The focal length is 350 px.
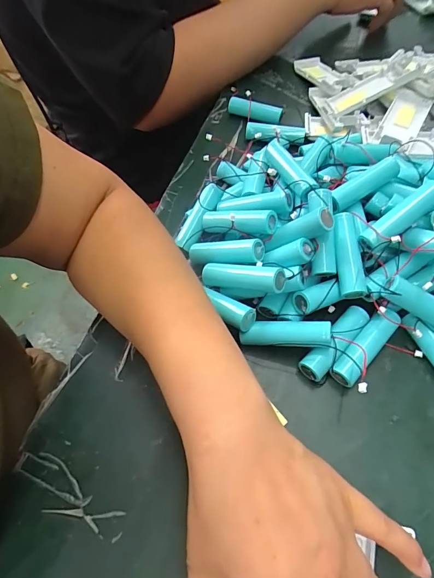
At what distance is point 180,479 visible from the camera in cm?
22.5

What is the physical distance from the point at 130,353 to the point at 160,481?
0.092 m

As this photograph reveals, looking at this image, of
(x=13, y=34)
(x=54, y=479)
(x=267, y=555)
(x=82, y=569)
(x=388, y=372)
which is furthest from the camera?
(x=13, y=34)

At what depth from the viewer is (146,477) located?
0.227 metres

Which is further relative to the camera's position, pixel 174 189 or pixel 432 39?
pixel 432 39

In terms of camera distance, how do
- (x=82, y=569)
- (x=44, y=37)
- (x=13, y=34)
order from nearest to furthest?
(x=82, y=569)
(x=44, y=37)
(x=13, y=34)

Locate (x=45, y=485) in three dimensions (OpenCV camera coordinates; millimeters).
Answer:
(-111, 128, 226)

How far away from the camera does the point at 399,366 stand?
26.1cm

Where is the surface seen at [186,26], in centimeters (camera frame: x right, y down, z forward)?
(-3.8, -33.1, 44.0)

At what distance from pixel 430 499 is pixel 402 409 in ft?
0.178

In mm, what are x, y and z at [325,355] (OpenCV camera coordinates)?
(77, 47, 247)

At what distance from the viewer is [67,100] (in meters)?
0.564

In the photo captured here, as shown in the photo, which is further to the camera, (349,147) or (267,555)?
(349,147)

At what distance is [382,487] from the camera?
0.722 feet

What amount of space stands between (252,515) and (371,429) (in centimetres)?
12.5

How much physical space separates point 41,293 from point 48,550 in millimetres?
1025

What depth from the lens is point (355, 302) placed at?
0.267 m

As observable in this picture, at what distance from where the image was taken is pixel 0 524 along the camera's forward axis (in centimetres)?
21.7

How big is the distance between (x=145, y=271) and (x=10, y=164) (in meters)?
0.093

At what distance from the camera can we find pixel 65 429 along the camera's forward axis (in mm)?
244

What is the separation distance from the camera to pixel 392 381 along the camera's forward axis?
0.256 m

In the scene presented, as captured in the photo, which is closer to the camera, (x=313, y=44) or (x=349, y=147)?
(x=349, y=147)

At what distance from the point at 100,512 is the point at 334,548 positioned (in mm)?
141
